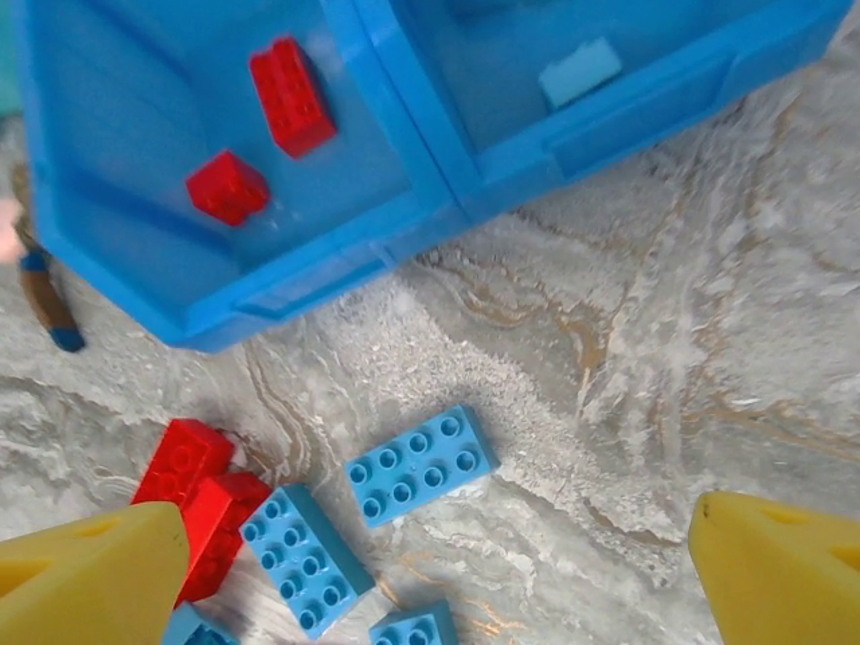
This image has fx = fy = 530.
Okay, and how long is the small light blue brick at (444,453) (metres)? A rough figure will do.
0.07 m, roughly.
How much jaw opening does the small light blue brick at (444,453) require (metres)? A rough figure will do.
About 0.03 m.
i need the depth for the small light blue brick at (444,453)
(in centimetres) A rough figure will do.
About 23 cm.
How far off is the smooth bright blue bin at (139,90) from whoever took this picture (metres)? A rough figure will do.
About 0.29 m from the camera.
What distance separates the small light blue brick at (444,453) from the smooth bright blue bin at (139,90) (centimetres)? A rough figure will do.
I get 26 cm.
